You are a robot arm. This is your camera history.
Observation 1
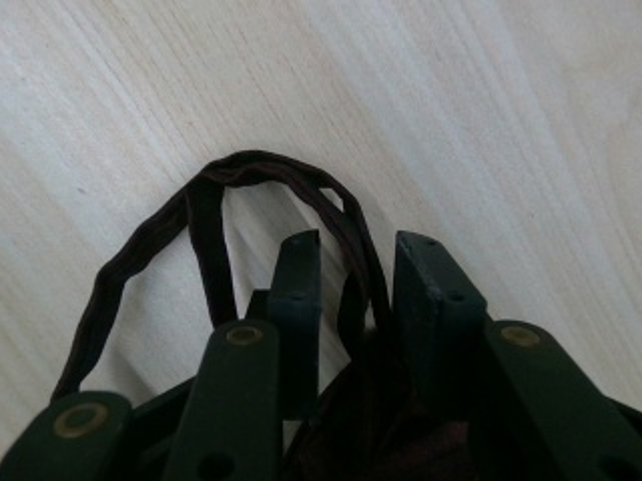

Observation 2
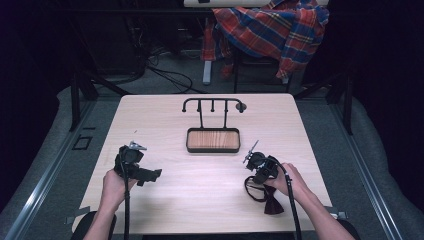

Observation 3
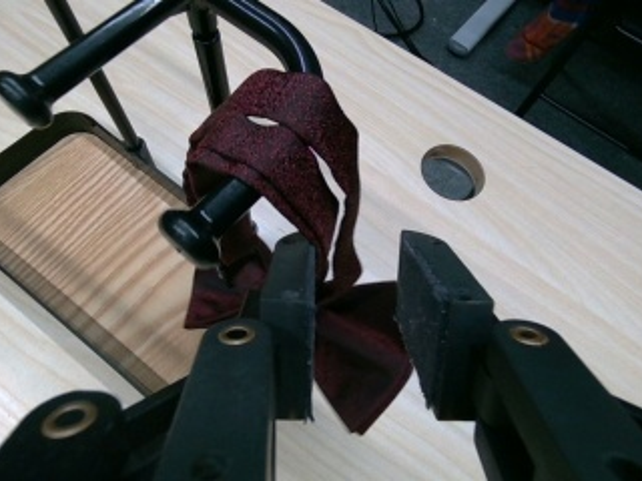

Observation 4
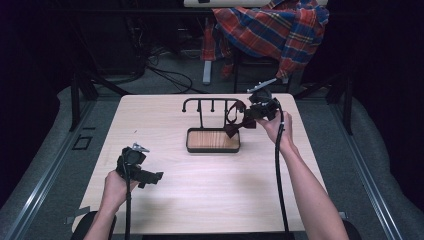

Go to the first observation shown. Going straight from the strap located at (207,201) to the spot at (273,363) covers 0.052 m.
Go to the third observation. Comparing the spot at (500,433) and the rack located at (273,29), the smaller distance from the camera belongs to the spot at (500,433).
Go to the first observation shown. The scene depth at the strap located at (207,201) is 0.104 m.
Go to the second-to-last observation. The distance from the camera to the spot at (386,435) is 0.246 m.
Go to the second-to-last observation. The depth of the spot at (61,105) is 0.310 m.
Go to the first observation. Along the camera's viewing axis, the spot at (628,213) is 0.125 m out.
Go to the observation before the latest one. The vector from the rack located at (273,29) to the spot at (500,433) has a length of 0.095 m.
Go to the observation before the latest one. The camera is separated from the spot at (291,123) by 0.091 m.
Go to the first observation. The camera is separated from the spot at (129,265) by 0.114 m.
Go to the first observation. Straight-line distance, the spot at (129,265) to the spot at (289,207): 0.045 m.
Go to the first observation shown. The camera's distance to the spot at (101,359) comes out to 0.120 m.
